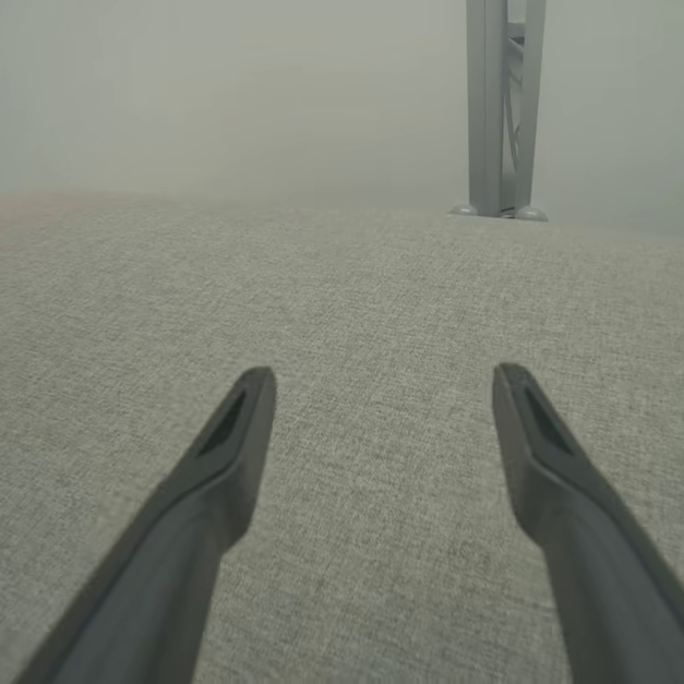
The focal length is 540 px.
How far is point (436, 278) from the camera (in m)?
0.27
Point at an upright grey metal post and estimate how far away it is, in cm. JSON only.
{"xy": [493, 62], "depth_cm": 54.6}
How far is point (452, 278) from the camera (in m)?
0.27
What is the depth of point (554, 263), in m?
0.28
